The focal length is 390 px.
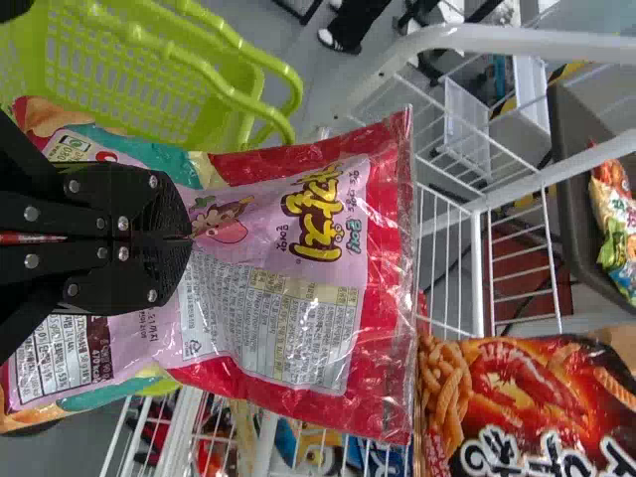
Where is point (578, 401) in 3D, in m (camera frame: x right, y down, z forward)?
(0.190, 0.123, 0.288)

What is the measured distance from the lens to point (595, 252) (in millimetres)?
1107

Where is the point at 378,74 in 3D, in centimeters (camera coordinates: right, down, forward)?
(5.0, -14.7, 35.3)

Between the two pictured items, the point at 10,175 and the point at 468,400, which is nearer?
the point at 10,175

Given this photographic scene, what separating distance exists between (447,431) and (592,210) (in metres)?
1.098

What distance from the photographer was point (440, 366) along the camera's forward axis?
359mm

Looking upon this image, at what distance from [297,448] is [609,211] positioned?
1129mm

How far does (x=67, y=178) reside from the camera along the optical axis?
0.347 ft

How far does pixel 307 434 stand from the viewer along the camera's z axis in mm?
460

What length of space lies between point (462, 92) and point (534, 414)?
2.400m

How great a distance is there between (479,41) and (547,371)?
27.1 centimetres

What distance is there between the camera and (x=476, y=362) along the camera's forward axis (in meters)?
0.342

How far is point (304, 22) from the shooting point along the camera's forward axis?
198.3 cm

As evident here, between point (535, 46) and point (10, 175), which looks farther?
point (535, 46)

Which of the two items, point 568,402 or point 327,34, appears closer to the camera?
point 568,402

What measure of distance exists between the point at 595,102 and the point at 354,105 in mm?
1791

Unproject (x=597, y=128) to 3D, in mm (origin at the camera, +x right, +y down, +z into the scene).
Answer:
(1020, -400, 1437)

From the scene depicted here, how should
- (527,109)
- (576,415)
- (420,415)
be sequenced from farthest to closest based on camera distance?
(527,109)
(420,415)
(576,415)

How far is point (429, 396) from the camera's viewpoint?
35.1 centimetres

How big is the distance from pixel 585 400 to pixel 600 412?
0.011 metres

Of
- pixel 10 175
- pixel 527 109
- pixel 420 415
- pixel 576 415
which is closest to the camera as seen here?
pixel 10 175

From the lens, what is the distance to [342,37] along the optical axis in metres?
2.043

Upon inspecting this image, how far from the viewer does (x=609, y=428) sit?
0.276 metres
